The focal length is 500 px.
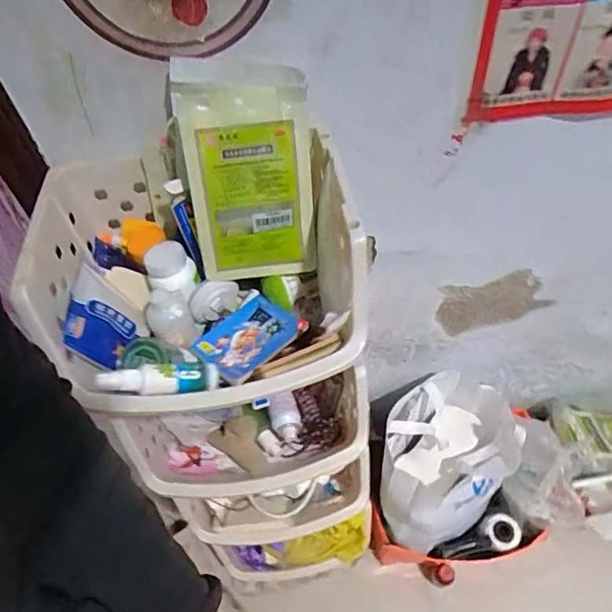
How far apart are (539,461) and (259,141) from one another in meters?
0.811

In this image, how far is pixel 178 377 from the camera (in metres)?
0.490

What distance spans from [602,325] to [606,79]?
49.8cm

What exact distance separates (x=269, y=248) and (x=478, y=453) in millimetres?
648

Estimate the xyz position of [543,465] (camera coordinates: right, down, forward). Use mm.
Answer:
(452, 303, 952)

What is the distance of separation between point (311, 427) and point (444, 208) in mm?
361

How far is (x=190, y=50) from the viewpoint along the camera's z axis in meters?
0.495

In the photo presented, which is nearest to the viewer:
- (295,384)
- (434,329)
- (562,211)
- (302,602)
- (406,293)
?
(295,384)

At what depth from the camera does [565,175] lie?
0.637 m

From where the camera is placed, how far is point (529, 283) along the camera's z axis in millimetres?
817

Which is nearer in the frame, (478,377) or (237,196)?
(237,196)

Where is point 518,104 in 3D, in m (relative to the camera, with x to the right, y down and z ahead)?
(0.242, -0.229, 0.570)

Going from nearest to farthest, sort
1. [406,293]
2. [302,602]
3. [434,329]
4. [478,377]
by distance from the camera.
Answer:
1. [406,293]
2. [434,329]
3. [478,377]
4. [302,602]

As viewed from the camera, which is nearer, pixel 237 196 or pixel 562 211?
pixel 237 196

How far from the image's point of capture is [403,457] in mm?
980

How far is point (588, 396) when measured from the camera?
3.684 ft

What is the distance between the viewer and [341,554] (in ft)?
3.289

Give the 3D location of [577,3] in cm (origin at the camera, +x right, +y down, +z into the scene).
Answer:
(26.9, -29.9, 49.6)

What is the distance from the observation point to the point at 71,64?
49.8cm

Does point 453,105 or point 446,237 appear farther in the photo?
point 446,237

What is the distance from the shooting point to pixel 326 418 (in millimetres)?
732

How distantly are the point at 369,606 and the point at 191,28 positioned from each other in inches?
44.68

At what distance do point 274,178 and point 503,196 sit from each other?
1.078 ft
